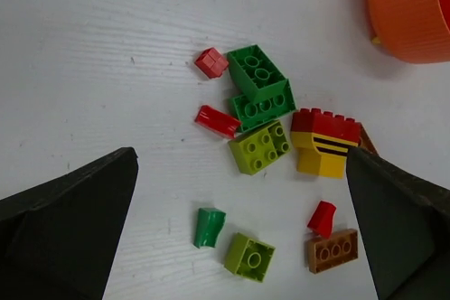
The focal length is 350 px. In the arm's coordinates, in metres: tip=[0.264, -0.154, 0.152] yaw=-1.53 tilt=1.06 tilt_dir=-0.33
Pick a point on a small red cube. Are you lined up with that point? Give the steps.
Small red cube: pixel (210, 61)
Where the gripper would land, going straight down: (143, 148)
Gap right in the picture ≈ 0.048 m
Gap up in the picture ≈ 0.069 m
Picture right, in the arm's axes = (cos(yaw), sin(yaw)) = (cos(-1.53), sin(-1.53)) = (0.041, -0.999)
Picture up, in the arm's axes = (-sin(yaw), cos(yaw)) = (0.999, 0.041)
Move = gap right × picture right + gap up × picture up = 0.048 × (0.041, -0.999) + 0.069 × (0.999, 0.041) = (0.071, -0.045) m
Target = tip + move = (0.264, -0.154) + (0.071, -0.045) = (0.335, -0.199) m
Distance to move = √(0.071² + (-0.045)²) = 0.084 m
Lined up (within 0.02 m)? 0.084 ≥ 0.02, so no
